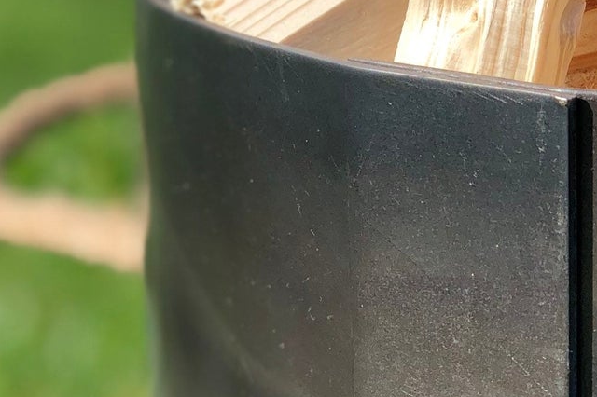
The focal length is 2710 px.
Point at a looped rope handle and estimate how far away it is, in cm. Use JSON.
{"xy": [50, 205], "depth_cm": 64.0}
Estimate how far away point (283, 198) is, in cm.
45.7
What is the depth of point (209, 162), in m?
0.476
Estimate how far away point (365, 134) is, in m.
0.439
